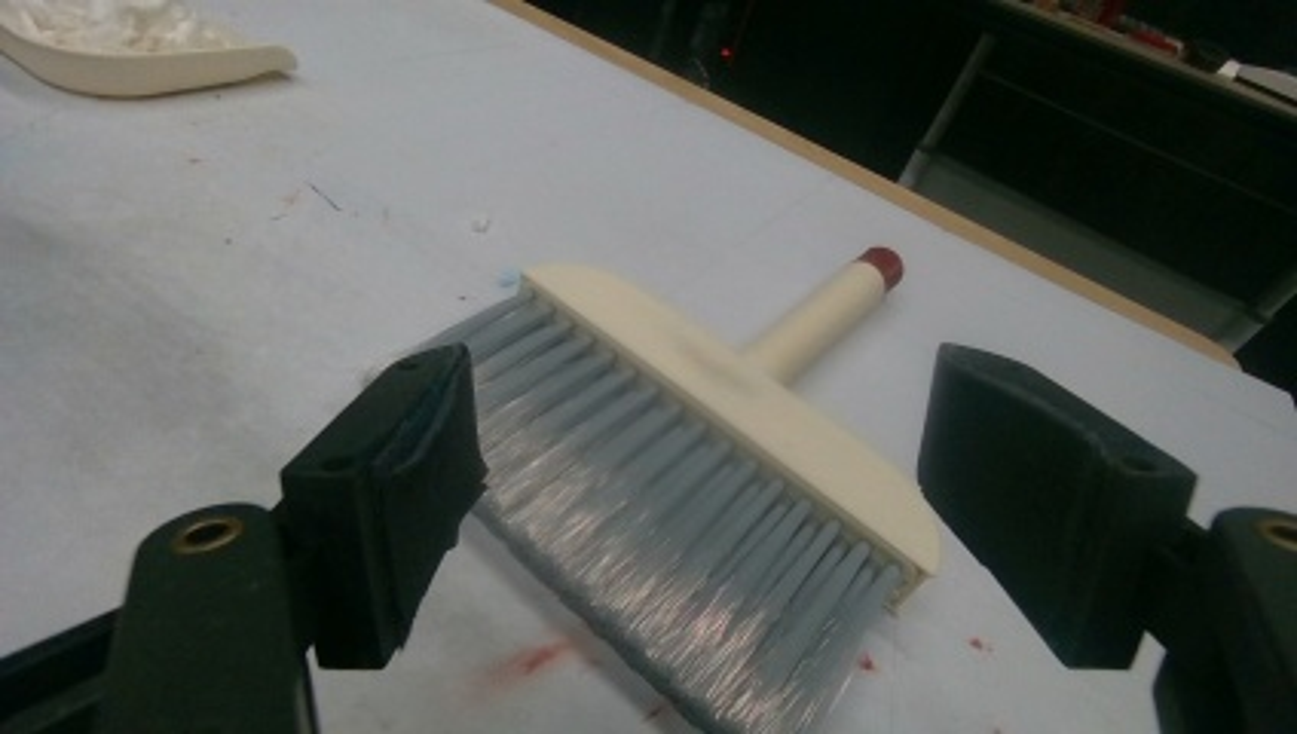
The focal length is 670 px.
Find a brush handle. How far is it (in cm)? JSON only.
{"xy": [809, 328], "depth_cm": 27.2}
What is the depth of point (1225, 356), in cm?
42.7
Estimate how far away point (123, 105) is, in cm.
28.3
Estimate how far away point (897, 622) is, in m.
0.195
